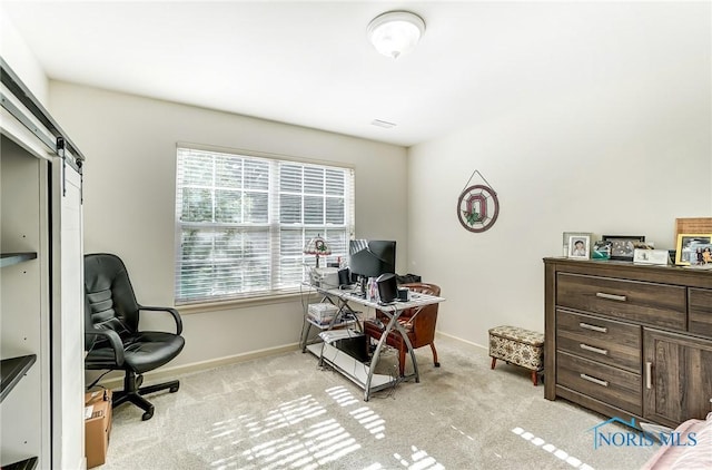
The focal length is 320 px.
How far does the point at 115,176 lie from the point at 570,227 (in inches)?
160

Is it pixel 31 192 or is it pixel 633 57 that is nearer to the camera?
pixel 31 192

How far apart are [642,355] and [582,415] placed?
0.62 meters

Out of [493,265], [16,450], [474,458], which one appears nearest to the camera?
[16,450]

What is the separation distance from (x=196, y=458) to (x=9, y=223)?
159 centimetres

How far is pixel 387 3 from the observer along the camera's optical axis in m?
1.73

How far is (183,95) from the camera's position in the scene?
2852mm

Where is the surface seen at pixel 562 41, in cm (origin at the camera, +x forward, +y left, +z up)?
(204, -133, 125)

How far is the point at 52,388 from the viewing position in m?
1.21

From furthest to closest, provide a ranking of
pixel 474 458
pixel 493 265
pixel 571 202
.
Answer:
pixel 493 265
pixel 571 202
pixel 474 458

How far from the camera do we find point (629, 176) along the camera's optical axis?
2.52 meters

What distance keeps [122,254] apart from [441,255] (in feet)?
11.2

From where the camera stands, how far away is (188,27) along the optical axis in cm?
193

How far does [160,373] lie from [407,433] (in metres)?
2.26

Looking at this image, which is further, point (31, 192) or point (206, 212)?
point (206, 212)

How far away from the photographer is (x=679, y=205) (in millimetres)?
2277

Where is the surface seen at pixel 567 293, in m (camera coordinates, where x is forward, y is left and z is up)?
(2.44, -1.63, -0.45)

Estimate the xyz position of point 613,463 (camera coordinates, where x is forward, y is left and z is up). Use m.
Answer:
(1.82, -1.48, -1.31)

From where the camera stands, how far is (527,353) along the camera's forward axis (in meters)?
2.79

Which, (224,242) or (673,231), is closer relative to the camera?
(673,231)

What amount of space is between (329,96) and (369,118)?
2.25 ft

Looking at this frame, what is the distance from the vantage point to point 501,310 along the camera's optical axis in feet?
11.1

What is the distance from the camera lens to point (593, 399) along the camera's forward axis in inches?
89.7
